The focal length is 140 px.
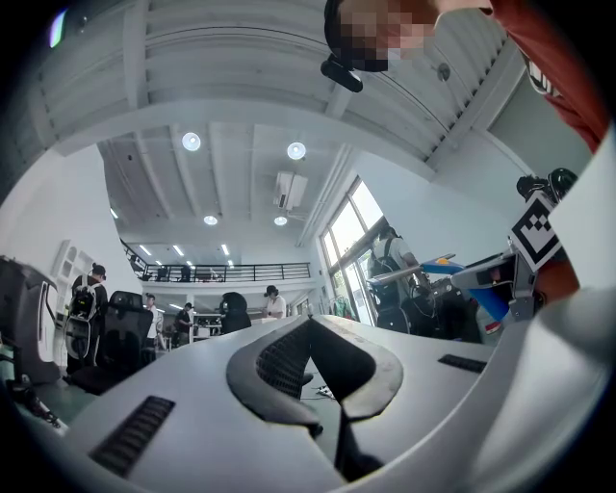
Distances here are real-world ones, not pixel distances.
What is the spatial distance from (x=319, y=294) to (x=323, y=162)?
5522 millimetres

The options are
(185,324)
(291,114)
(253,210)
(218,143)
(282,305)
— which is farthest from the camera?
(253,210)

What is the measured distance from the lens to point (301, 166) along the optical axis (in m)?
5.171

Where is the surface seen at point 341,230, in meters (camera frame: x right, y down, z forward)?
(1.289, -0.526, 5.554)

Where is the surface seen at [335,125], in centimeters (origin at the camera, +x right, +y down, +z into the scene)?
(27.9, -120.3, 122.8)

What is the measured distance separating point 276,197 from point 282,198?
2.360 ft

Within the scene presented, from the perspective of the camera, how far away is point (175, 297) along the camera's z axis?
15.922 ft

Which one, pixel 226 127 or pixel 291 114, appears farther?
pixel 226 127

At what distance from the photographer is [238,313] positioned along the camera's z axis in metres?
0.897

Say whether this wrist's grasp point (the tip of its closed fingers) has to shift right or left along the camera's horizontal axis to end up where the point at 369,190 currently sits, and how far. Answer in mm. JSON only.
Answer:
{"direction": "right", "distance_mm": 1623}

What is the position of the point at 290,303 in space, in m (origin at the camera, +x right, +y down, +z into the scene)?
(-0.952, 3.214, 7.486)

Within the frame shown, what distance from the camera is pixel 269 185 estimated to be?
578.1 cm

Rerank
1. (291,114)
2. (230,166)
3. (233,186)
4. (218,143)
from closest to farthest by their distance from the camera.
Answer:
(291,114)
(218,143)
(230,166)
(233,186)

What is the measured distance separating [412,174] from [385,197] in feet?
2.671

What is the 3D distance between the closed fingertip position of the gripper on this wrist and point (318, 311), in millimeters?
6980

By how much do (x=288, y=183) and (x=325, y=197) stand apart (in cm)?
153.1

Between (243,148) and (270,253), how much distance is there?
4718mm

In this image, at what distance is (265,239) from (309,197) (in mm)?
3006

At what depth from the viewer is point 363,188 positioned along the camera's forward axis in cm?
436.6

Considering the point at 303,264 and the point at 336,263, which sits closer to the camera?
the point at 336,263

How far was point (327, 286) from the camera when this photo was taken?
5835mm

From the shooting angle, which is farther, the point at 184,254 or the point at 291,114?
the point at 184,254

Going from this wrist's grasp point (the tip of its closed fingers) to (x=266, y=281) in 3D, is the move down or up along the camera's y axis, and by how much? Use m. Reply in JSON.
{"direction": "down", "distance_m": 1.604}

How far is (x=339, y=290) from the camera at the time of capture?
5524 millimetres

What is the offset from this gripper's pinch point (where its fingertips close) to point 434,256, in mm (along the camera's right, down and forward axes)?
(2200, 165, 1963)

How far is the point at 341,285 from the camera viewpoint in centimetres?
542.6

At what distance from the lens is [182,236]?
18.965ft
